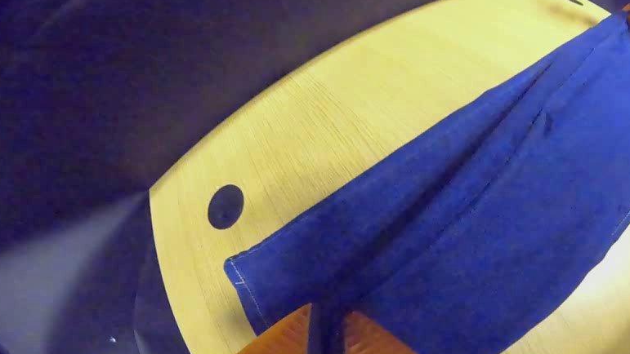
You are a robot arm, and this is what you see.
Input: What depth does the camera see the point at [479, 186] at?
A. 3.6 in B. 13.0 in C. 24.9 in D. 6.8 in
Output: D. 6.8 in
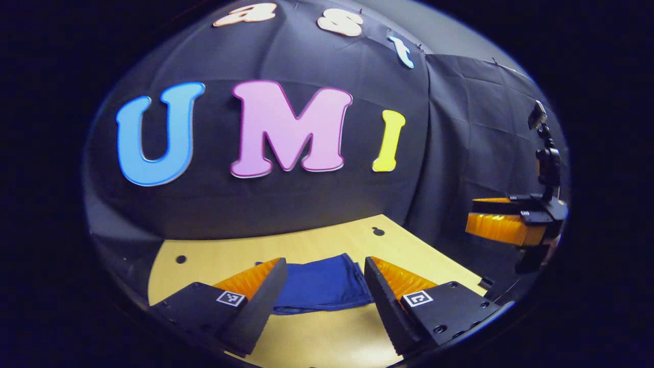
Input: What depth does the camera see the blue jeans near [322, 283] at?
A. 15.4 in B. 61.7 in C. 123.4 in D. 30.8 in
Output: A. 15.4 in
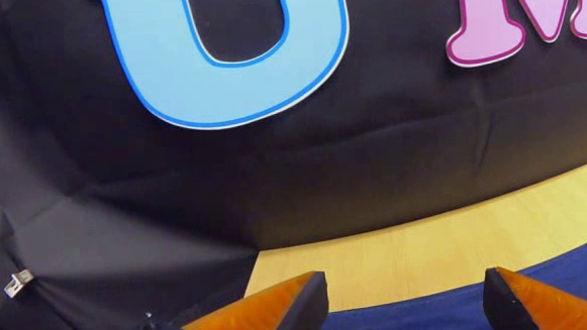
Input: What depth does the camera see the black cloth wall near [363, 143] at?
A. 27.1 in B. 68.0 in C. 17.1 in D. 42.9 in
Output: C. 17.1 in
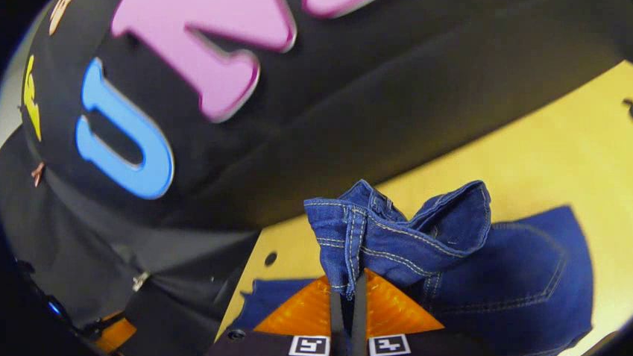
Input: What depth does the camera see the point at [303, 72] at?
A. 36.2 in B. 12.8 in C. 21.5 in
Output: B. 12.8 in
